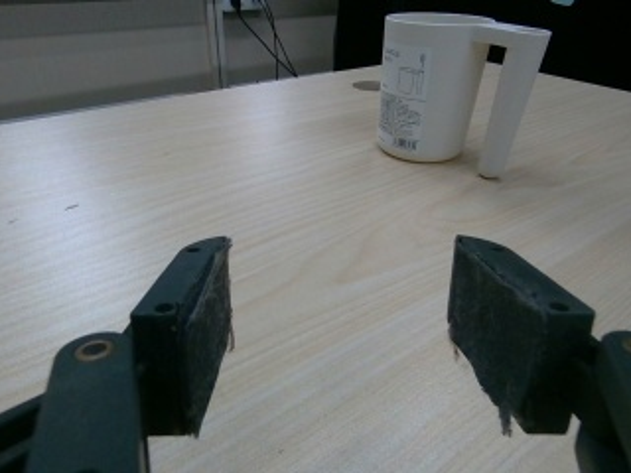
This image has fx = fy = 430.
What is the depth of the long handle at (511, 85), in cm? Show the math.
Physical size ≈ 7.4 cm
Endpoints: (511, 24), (511, 144)
Size in pixels = 144 - 24 = 120 px
Depth = focal length * physical size / size in pixels = 430 * 7.4 / 120 = 26.5 cm
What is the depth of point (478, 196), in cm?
28.6
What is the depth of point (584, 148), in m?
0.362
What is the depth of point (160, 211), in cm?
25.9
